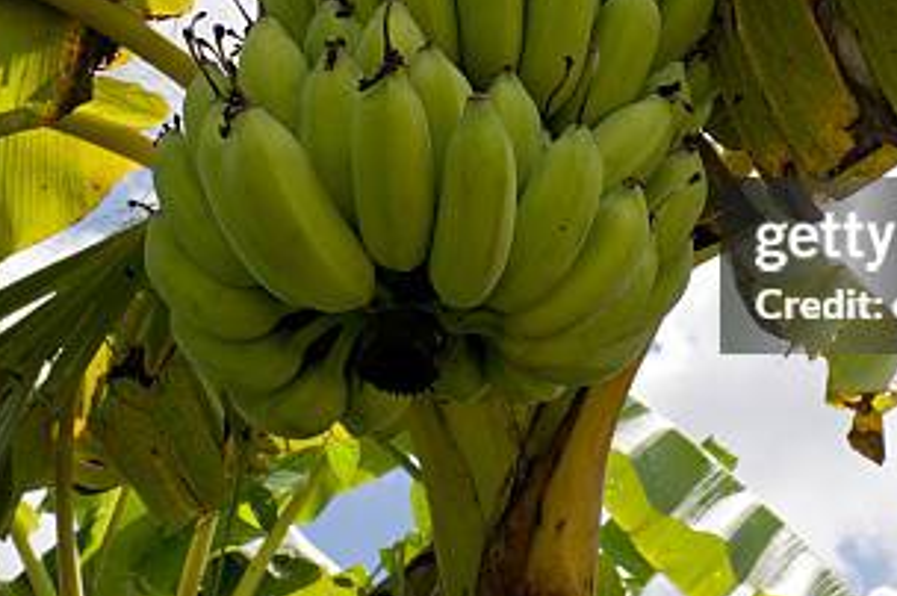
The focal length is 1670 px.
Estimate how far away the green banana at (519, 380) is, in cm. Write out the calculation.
Opposite edges: (485, 358), (557, 396)
Real size ≈ 6.8 cm
Apparent size = √((557 - 485)² + (396 - 358)²) = 81 px
Depth = focal length · real size / apparent size = 1670 · 6.8 / 81 = 140.2 cm
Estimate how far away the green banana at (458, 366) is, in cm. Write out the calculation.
Opposite edges: (461, 337), (461, 402)
Real size ≈ 5.4 cm
Apparent size = 402 - 337 = 65 px
Depth = focal length · real size / apparent size = 1670 · 5.4 / 65 = 138.7 cm
